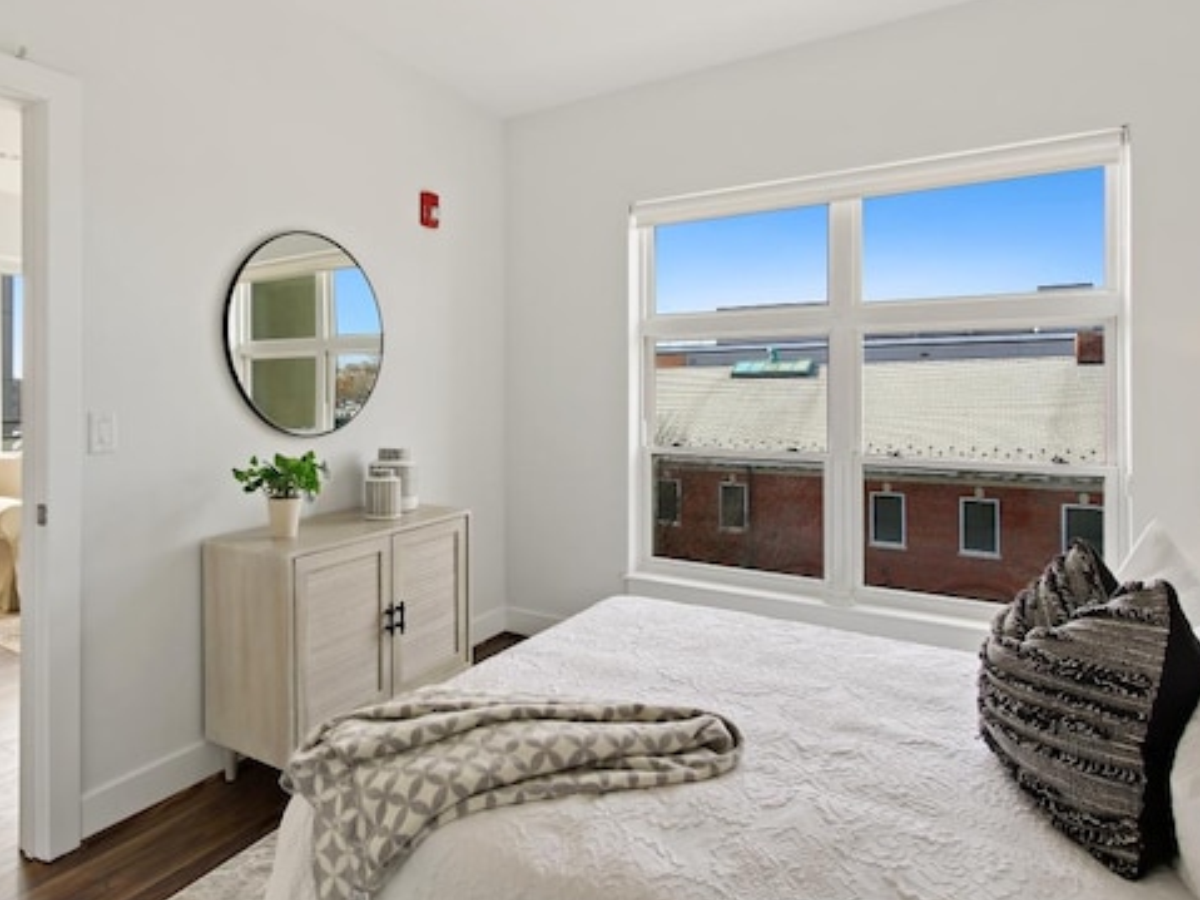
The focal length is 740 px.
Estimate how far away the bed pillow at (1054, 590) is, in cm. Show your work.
Opposite edges: (1000, 642), (1097, 550)
Real size ≈ 25.0 cm
Size in pixels = √((1097 − 1000)² + (642 − 550)²) = 134 px
Distance from the camera = focal length × real size / size in pixels = 740 × 25.0 / 134 = 138.1 cm
